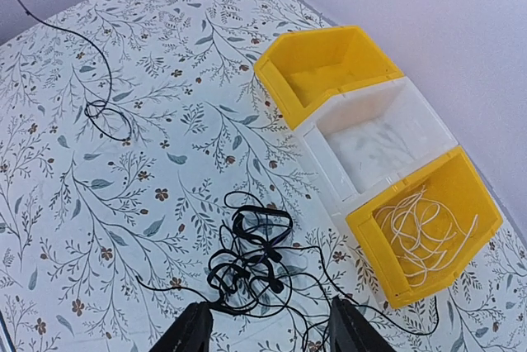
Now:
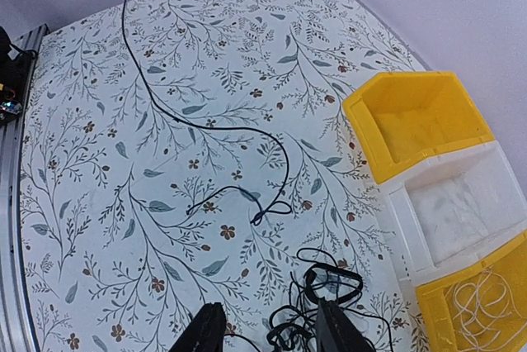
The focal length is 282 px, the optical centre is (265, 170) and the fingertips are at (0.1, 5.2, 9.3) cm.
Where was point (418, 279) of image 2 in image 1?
[346, 208]
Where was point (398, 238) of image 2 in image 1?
[320, 175]
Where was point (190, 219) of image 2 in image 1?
[127, 189]
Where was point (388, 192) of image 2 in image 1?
[302, 134]
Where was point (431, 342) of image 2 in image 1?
[376, 269]
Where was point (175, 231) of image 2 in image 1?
[116, 202]
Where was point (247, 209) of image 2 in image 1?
[177, 171]
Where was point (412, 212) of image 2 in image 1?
[327, 148]
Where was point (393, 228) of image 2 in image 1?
[315, 168]
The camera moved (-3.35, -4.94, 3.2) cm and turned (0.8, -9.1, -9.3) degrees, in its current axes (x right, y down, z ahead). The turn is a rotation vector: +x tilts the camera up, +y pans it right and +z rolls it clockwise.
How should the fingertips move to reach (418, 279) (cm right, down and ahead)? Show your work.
In image 1: (346, 208)
Lens distortion: too large to triangulate
Estimated depth ≈ 24.7 cm
Right of the camera ≈ 15.9 cm
Down from the camera ≈ 11.3 cm
Offset = (right, down, depth) − fingertips = (15.9, 11.3, 24.7) − (0.1, 5.2, 9.3) = (15.8, 6.1, 15.4) cm
Would the fingertips close on that exact spot? no
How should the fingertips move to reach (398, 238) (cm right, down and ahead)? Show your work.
In image 1: (320, 175)
Lens distortion: too large to triangulate
Estimated depth ≈ 27.4 cm
Right of the camera ≈ 14.4 cm
Down from the camera ≈ 7.3 cm
Offset = (right, down, depth) − fingertips = (14.4, 7.3, 27.4) − (0.1, 5.2, 9.3) = (14.3, 2.1, 18.1) cm
Would the fingertips close on that exact spot? no
